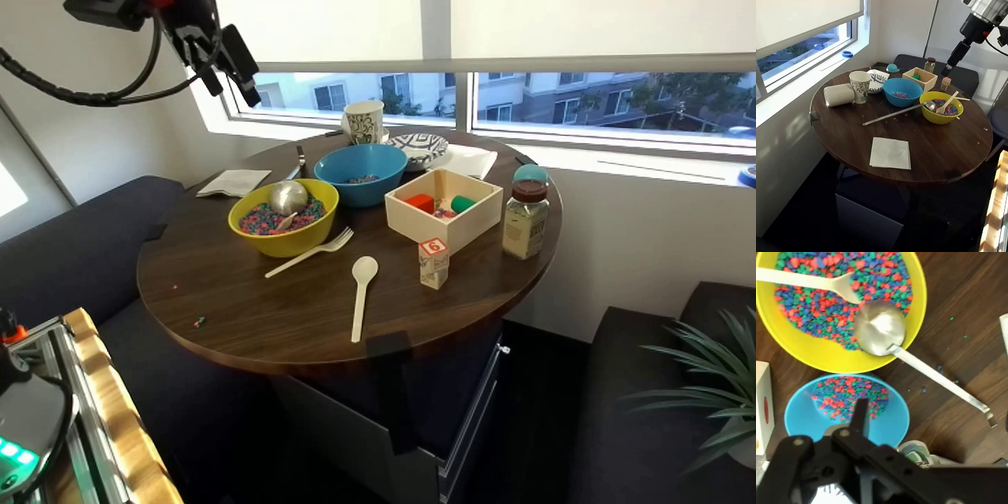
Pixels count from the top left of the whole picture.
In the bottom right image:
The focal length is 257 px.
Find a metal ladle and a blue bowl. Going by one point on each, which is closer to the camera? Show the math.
Metal ladle: pixel (880, 327), depth ~ 28.8 cm
Blue bowl: pixel (890, 430), depth ~ 41.2 cm
Comparison: 28.8 < 41.2
Closer: metal ladle
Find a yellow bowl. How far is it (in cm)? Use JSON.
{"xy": [810, 353], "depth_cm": 31.0}
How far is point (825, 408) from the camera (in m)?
0.424
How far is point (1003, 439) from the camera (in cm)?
51.8
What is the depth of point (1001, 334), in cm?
38.0
